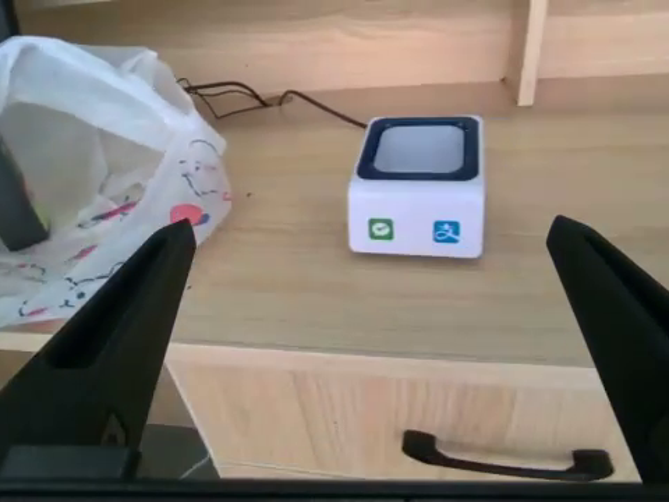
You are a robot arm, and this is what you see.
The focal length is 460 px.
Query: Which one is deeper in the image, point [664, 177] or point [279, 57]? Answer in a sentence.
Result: Checking point [279, 57] against point [664, 177], the farther from the camera turns out to be point [279, 57].
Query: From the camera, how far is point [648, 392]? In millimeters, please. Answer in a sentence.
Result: In camera coordinates, point [648, 392] has a depth of 78 mm.
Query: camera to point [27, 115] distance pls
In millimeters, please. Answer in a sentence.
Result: The distance between the camera and point [27, 115] comes out to 450 mm.
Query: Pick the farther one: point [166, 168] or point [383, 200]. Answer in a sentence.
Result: Of the two, point [166, 168] and point [383, 200], the farther is point [166, 168].
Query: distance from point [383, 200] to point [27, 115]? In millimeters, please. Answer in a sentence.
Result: The actual distance between point [383, 200] and point [27, 115] is close to 374 mm.
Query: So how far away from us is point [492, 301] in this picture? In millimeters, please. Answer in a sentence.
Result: Point [492, 301] appears at a camera distance of 296 mm.
